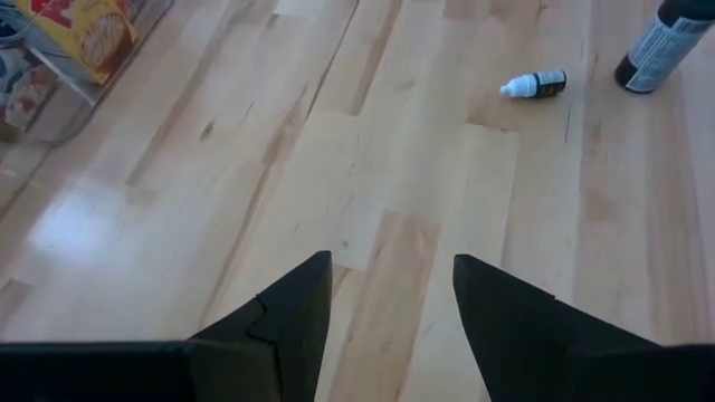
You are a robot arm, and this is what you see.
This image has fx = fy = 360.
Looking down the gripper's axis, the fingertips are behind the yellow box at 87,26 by 263 mm.
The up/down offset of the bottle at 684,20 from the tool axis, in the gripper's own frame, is 89 mm up.
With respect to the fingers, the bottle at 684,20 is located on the right.
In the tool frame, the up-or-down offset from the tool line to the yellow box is 97 mm up.
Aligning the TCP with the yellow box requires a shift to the left.
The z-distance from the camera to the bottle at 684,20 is 236 mm.
